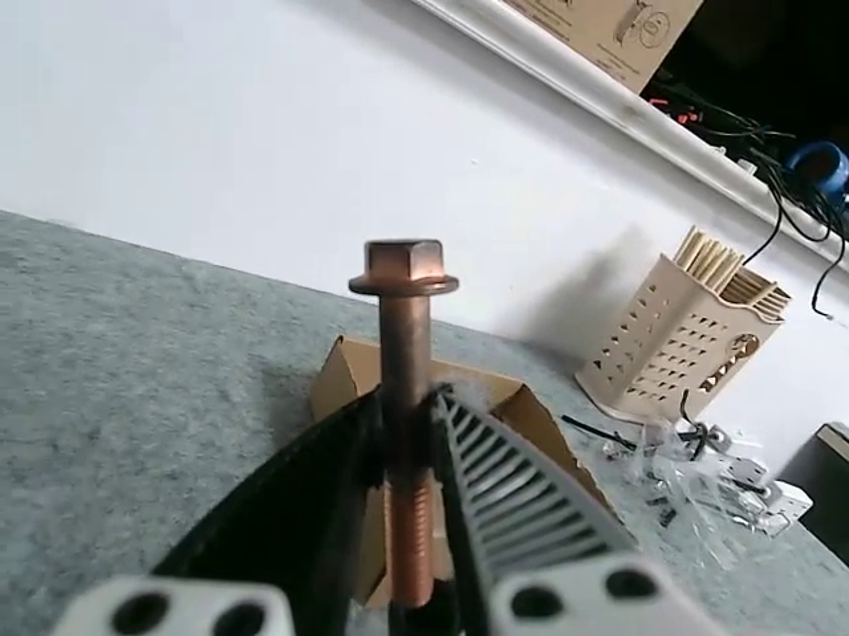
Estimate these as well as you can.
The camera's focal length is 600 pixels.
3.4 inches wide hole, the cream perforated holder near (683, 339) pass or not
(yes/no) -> no
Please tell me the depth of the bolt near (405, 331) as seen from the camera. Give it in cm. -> 10.9 centimeters
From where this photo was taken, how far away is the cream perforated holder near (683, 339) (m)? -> 0.571 meters
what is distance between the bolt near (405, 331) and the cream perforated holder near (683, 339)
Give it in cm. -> 52.6 centimeters
